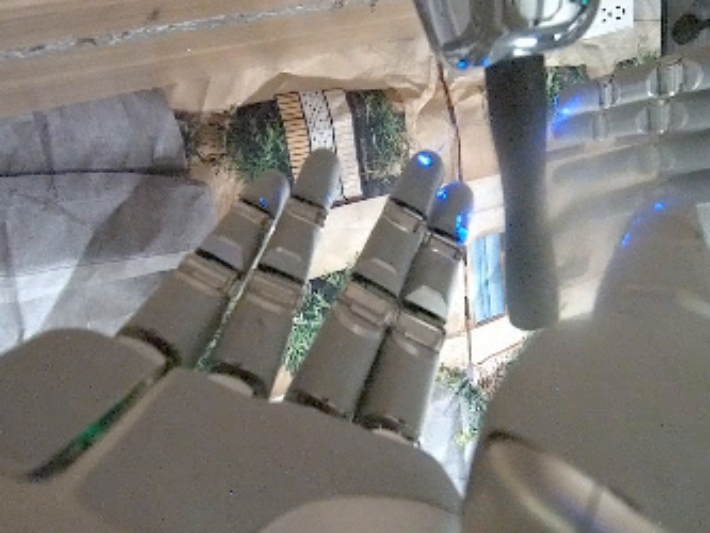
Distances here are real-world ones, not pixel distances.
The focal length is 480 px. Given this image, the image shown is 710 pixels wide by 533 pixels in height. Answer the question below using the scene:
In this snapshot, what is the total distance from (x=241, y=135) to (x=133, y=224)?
14.3cm

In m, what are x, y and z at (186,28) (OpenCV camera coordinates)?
(-0.090, -0.116, 0.256)

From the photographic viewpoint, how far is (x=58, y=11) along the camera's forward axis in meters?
0.18

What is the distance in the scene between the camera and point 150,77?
0.40m

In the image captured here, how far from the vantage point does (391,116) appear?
59.0cm

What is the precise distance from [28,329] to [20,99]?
23.0 cm

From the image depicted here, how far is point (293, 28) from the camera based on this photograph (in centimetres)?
33.9

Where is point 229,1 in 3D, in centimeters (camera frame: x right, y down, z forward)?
(-5.8, -11.2, 22.2)

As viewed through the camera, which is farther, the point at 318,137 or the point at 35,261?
the point at 318,137

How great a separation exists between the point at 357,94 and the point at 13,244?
388 millimetres

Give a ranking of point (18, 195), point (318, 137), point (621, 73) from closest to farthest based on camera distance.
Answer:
point (621, 73) → point (18, 195) → point (318, 137)

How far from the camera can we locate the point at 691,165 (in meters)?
0.27

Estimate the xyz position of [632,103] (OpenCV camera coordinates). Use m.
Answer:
(0.155, -0.084, 0.275)

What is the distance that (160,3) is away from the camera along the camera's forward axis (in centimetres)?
19.9

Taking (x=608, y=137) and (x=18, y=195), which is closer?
(x=608, y=137)

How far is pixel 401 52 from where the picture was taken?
592mm

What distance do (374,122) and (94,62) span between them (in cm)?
35.0

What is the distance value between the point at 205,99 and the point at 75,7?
33.1cm

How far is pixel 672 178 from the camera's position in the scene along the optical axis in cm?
28.3

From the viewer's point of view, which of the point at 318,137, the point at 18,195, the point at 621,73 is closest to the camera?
the point at 621,73

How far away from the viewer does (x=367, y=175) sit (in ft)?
1.92

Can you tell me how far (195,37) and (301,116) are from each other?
10.19 inches

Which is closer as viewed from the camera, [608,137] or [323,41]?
[608,137]
